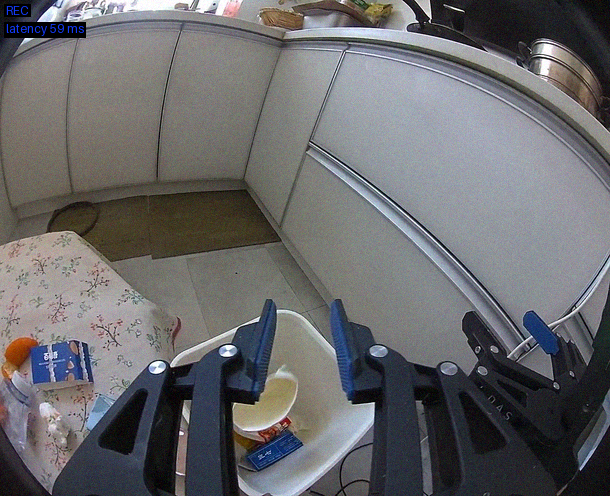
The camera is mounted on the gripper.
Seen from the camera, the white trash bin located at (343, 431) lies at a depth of 27.9 centimetres.
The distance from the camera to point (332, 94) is 52.7 centimetres.
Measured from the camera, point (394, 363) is 7.1 centimetres away.
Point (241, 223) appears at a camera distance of 91.6 centimetres.
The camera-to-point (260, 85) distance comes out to 75.1 centimetres.
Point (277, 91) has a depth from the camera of 72.6 centimetres.
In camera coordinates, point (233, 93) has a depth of 72.3 centimetres.
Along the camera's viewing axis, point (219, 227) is 85.2 centimetres out.
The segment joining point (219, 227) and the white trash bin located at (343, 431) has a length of 78.1 centimetres.
